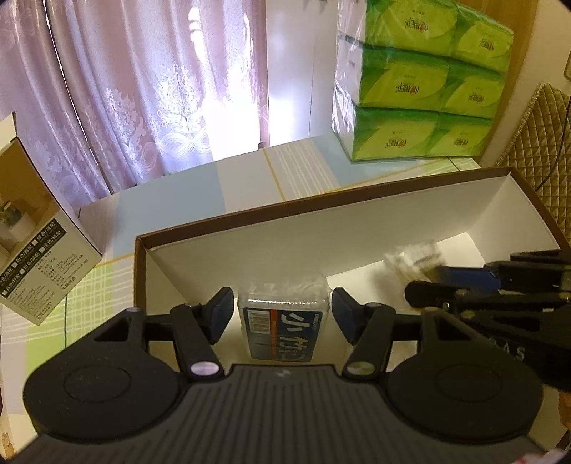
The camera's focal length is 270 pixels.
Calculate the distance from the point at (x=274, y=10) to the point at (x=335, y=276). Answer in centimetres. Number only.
99.7
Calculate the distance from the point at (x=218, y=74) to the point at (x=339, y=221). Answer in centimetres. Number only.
105.7
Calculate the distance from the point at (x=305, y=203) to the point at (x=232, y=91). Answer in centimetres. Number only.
108.1
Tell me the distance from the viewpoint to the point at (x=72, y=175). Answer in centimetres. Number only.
94.4
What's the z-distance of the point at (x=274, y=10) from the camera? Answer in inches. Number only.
29.5
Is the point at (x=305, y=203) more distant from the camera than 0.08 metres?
yes
